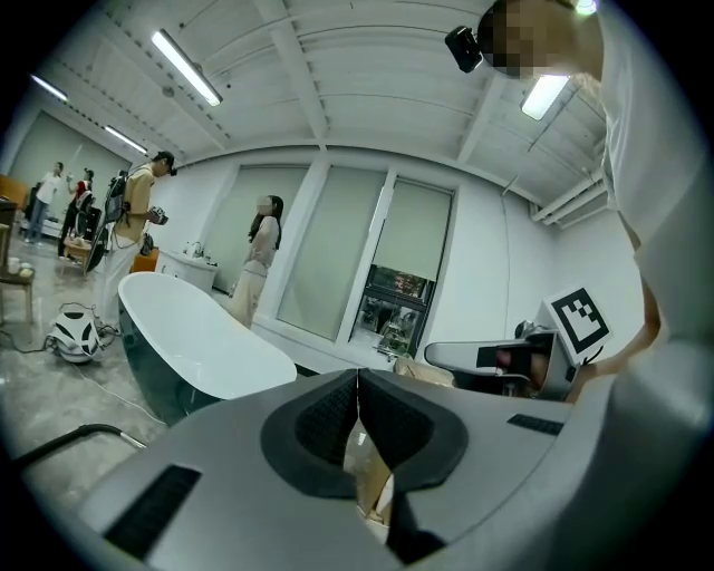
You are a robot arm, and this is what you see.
Q1. From the camera, how far is the point at column 353, row 206? Answer in a sentence.
A1. Looking through the camera, the point at column 353, row 206 is about 1.95 m away.

Q2. Straight-line distance, the point at column 237, row 171 to the point at column 497, row 252? Answer in a sentence.
A2. The distance separating the point at column 237, row 171 and the point at column 497, row 252 is roughly 4.14 m.

Q3. Does the camera see the point at column 406, row 168 at a greater distance than the point at column 237, row 171? True or false?
A3. false

Q4. Based on this photo, what's the distance between the point at column 406, row 168 and the point at column 483, row 289? Answer in a sentence.
A4. The distance of the point at column 406, row 168 from the point at column 483, row 289 is about 1.66 m.

Q5. distance between the point at column 353, row 206 and the point at column 406, row 167? Answer in a sentence.
A5. From the point at column 353, row 206 to the point at column 406, row 167 it is 0.82 m.

Q6. Between the point at column 224, row 226 and the point at column 483, row 289, which is nearer the lens? Answer in a sentence.
A6. Comparing the point at column 483, row 289 with the point at column 224, row 226, the nearer to the camera is the point at column 483, row 289.

Q7. Please tell me the depth of the point at column 497, row 252 as seen from the camera. Answer in a sentence.
A7. Relative to the camera, the point at column 497, row 252 sits at a depth of 1.52 m.

